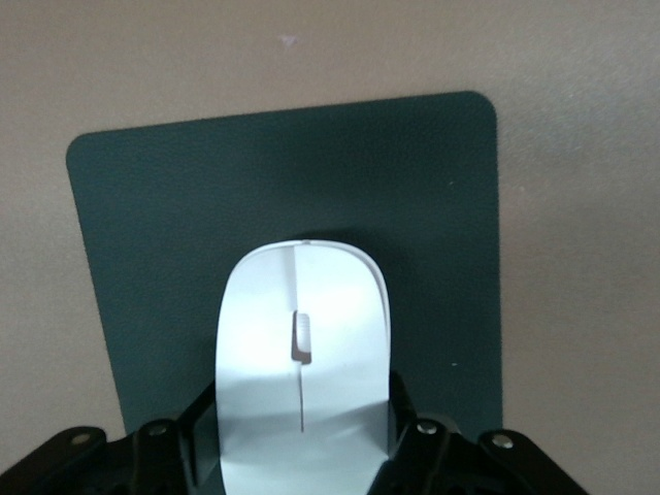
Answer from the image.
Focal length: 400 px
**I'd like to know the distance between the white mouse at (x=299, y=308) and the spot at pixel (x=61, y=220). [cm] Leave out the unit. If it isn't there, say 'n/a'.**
10.5

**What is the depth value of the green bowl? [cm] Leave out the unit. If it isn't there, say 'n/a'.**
n/a

